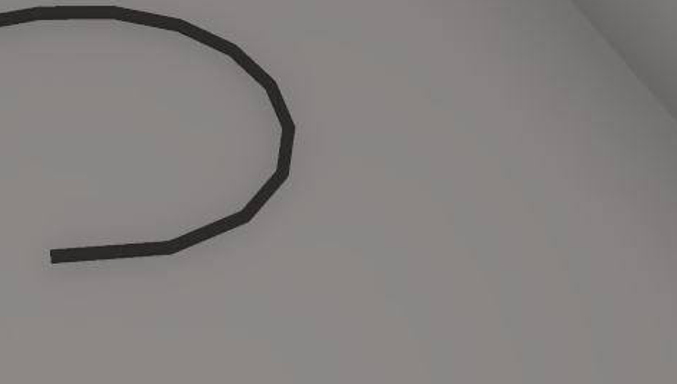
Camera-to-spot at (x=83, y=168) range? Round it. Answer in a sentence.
The range from the camera to the spot at (x=83, y=168) is 10 in.

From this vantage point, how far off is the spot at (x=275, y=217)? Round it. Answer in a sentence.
The image puts the spot at (x=275, y=217) at a depth of 10 in.

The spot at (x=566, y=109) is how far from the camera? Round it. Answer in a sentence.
The camera is separated from the spot at (x=566, y=109) by 11 in.

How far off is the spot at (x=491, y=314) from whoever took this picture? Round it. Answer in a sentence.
The camera depth at the spot at (x=491, y=314) is 10 in.

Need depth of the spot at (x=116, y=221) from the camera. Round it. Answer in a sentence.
The camera's distance to the spot at (x=116, y=221) comes out to 10 in.

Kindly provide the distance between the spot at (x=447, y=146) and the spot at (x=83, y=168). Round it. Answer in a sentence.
The vector from the spot at (x=447, y=146) to the spot at (x=83, y=168) has a length of 4 in.

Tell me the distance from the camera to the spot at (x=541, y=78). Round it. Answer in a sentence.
In this image, the depth of the spot at (x=541, y=78) is roughly 11 in.

